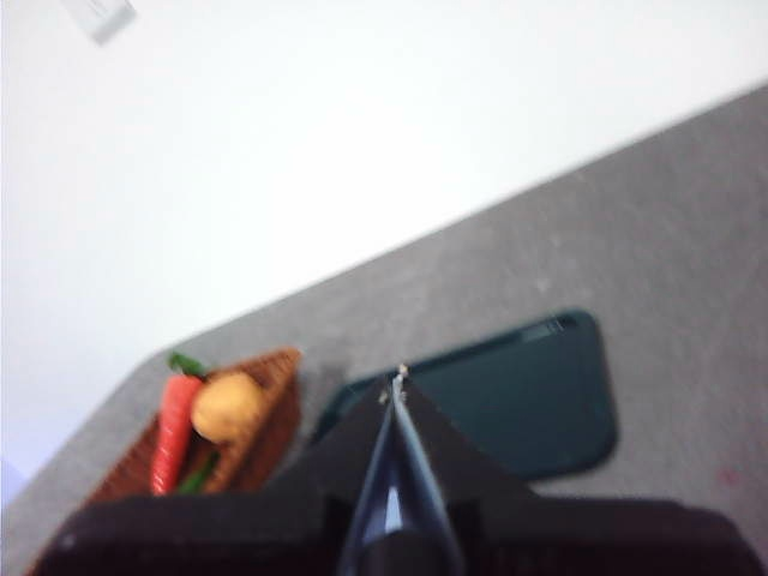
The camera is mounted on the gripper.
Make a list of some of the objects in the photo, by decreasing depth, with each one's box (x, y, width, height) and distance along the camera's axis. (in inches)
- red chili pepper: [151, 374, 52, 122], 22.1 in
- yellow potato: [192, 372, 72, 72], 20.8 in
- green chili pepper: [176, 451, 44, 43], 20.8 in
- brown wicker basket: [86, 348, 214, 155], 18.1 in
- dark green cutting board: [314, 311, 303, 169], 15.8 in

